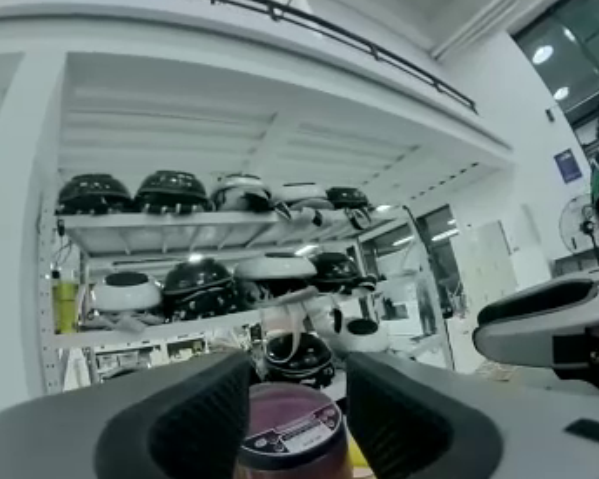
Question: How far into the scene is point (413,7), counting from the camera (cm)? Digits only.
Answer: 344.2

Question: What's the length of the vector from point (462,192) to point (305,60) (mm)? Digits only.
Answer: 3807

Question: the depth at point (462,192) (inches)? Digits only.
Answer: 161.2

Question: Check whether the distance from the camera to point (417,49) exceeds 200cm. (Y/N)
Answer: Y.

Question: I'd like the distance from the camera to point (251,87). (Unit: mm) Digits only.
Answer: 1352

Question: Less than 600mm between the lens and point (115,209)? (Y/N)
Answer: N.

